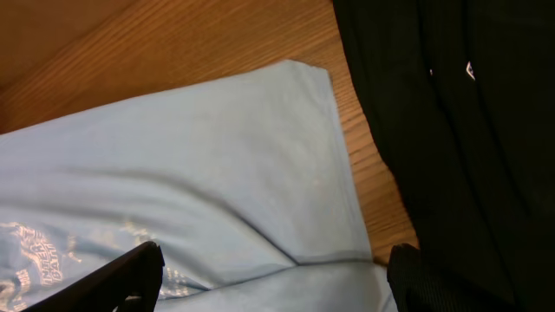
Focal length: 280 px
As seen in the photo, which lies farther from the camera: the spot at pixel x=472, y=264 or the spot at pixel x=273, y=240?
spot at pixel x=273, y=240

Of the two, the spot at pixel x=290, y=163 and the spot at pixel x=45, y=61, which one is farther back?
spot at pixel x=45, y=61

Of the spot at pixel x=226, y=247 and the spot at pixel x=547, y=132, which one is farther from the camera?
spot at pixel x=226, y=247

